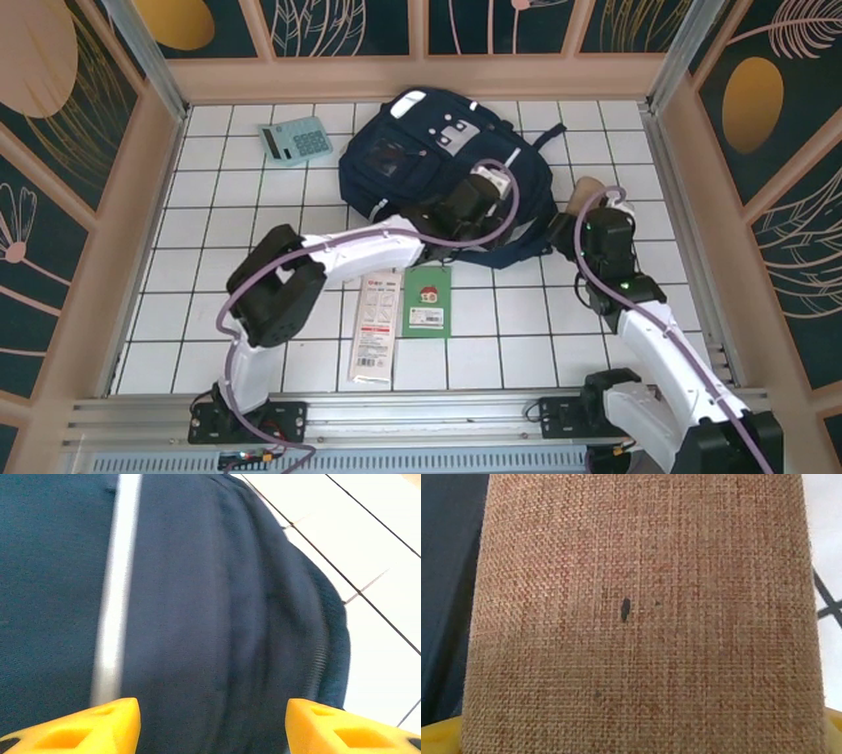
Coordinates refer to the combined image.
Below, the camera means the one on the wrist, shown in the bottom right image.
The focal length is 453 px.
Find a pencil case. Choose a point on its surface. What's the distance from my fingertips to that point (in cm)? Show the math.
Where the fingertips would meet: at (636, 736), depth ~ 9.3 cm
Pencil case: at (639, 553), depth ~ 7.0 cm
Ahead = object depth - fingertip depth = 7.0 - 9.3 = -2.3 cm
Right of the fingertips ~ 0.0 cm
Down from the fingertips ~ -3.7 cm
Total distance = sqrt(ahead**2 + right**2 + down**2) = sqrt((-2.3)**2 + 0.0**2 + (-3.7)**2) = 4.4 cm
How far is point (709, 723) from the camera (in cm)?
6.3
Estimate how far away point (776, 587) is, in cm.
6.8
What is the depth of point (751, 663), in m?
0.065
